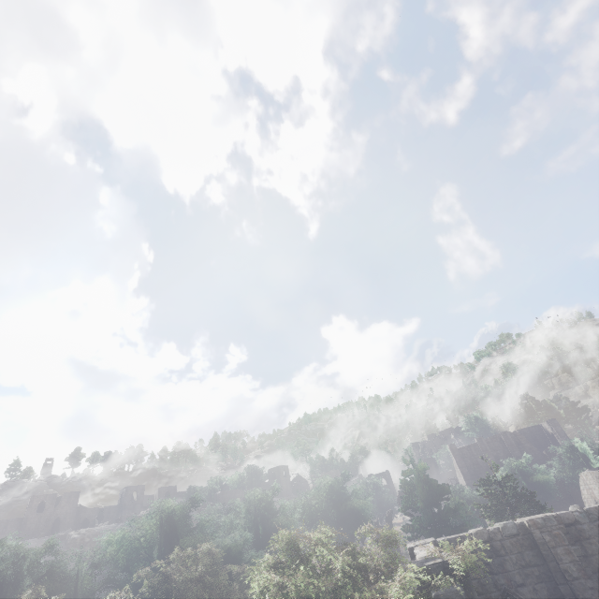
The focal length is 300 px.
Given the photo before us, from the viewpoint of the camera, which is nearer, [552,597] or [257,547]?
[552,597]

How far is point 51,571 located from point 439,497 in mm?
34706

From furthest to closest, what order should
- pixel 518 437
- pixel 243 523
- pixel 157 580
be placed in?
pixel 518 437, pixel 243 523, pixel 157 580

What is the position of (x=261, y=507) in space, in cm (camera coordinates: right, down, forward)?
(-497, 2731, 3928)

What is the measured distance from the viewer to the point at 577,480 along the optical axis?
1679 inches

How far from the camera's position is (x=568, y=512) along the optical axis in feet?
40.4

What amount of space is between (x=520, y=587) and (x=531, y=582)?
437 millimetres

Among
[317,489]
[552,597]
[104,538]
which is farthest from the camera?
[317,489]

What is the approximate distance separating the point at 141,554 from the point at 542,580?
3322cm

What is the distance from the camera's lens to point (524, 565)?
1185cm

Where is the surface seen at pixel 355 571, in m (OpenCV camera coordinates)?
(1.69, 8.23, 9.06)

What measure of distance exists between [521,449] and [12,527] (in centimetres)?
12068

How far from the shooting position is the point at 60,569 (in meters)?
26.9

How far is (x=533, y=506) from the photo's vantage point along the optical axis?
1786 centimetres

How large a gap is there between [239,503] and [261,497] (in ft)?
13.9

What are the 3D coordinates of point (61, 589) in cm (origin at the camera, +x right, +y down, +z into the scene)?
(-2099, 2552, 2639)

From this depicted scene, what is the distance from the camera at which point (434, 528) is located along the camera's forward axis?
2481 cm

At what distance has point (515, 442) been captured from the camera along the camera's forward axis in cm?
5325

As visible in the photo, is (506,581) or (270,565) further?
(506,581)

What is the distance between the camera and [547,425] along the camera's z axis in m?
58.4

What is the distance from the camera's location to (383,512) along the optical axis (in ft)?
207

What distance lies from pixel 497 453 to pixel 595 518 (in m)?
50.8

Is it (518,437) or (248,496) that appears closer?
(248,496)
